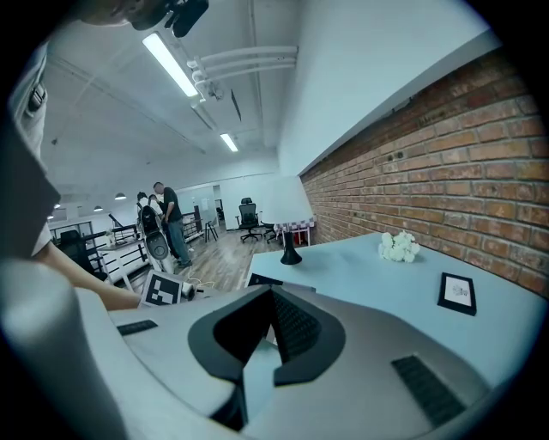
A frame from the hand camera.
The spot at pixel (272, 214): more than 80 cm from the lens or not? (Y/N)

N

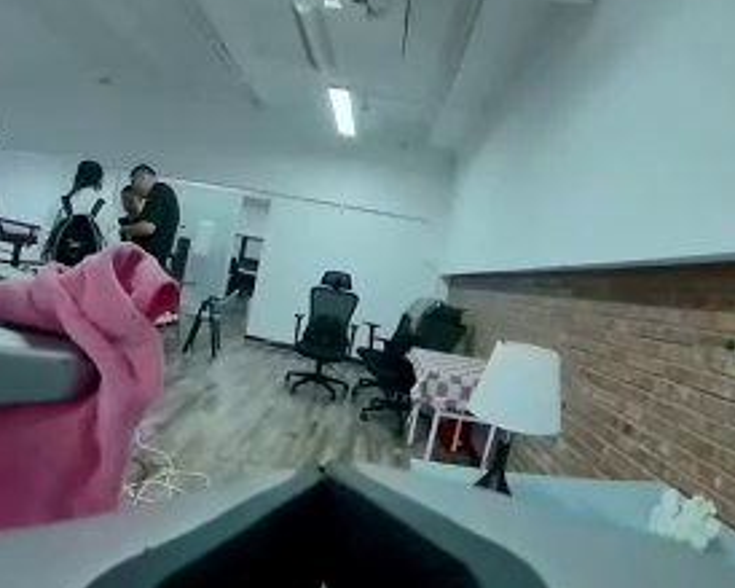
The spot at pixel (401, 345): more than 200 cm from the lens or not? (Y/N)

Y

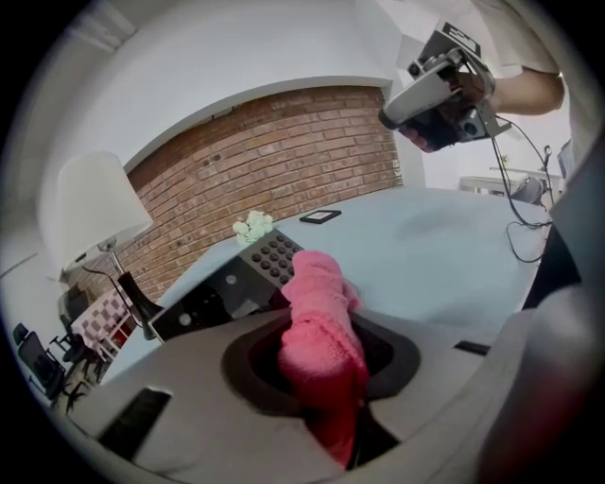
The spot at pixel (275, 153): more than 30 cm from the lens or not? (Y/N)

Y

